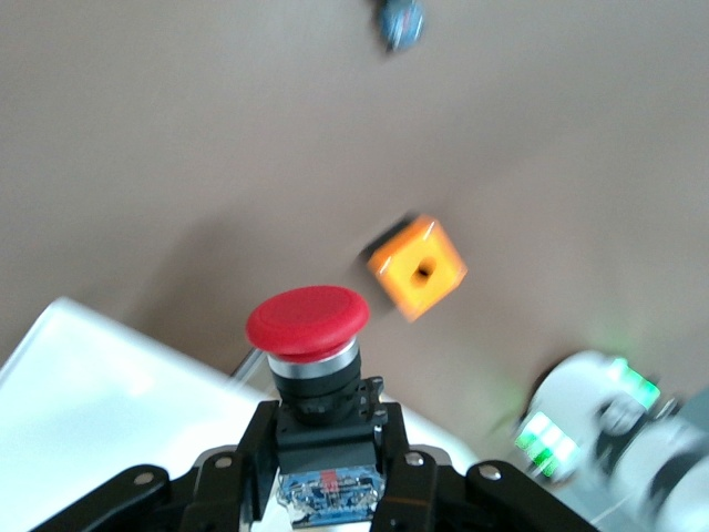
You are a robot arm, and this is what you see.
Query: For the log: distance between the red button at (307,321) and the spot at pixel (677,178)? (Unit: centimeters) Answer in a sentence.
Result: The segment joining the red button at (307,321) and the spot at pixel (677,178) has a length of 68.7 centimeters.
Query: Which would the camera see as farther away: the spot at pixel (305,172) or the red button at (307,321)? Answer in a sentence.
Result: Comparing how far the spot at pixel (305,172) and the red button at (307,321) are from the camera, the farther is the spot at pixel (305,172).
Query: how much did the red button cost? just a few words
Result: can't tell from the photo
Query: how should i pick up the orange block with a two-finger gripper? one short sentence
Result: line the fingers up with two opposite flat sides and squeeze gently.
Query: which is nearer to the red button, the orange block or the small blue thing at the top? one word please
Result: block
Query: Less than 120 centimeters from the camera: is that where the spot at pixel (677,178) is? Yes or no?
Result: yes
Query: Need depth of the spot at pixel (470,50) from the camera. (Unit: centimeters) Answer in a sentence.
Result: The camera sees the spot at pixel (470,50) at a depth of 46.4 centimeters.
